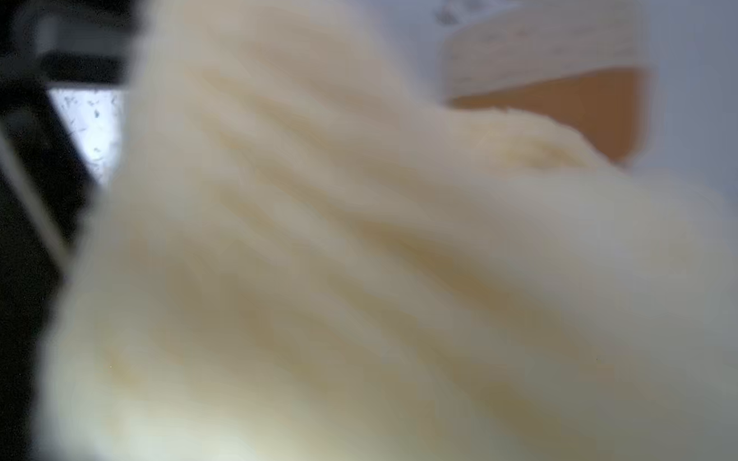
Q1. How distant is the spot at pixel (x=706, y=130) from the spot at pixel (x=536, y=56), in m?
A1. 0.027m.

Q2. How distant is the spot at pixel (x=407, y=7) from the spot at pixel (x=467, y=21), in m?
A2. 0.013m.

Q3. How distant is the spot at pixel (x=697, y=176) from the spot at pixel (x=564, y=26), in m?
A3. 0.031m.

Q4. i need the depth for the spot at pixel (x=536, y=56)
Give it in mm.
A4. 75mm.

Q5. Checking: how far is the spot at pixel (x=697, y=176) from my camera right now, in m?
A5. 0.073m.

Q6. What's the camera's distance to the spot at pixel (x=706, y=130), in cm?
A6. 7.0cm.

